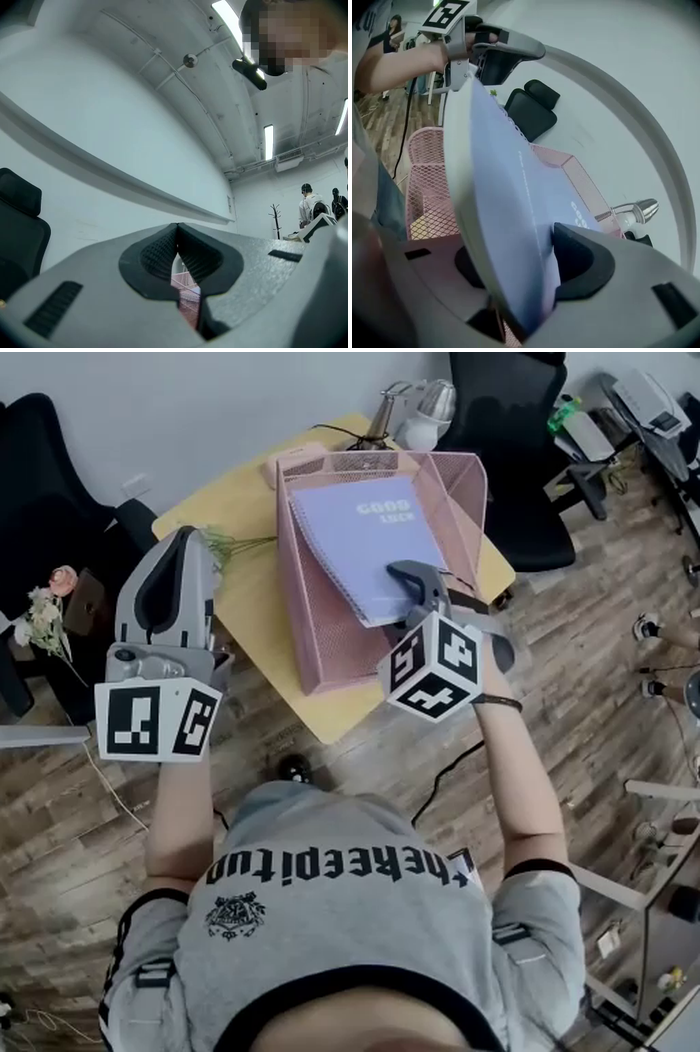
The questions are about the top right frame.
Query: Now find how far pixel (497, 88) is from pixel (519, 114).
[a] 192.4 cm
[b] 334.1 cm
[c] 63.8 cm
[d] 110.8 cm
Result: c
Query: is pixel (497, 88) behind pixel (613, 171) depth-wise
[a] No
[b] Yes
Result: b
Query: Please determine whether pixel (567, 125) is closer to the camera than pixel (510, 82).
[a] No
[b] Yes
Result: b
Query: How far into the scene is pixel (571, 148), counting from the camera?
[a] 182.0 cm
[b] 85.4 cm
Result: b
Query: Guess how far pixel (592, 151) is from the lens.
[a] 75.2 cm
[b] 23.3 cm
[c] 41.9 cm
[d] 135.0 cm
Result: a
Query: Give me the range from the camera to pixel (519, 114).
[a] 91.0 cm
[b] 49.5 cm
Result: a
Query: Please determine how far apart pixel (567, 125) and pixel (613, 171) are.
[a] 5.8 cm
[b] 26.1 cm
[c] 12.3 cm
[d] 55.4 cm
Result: d
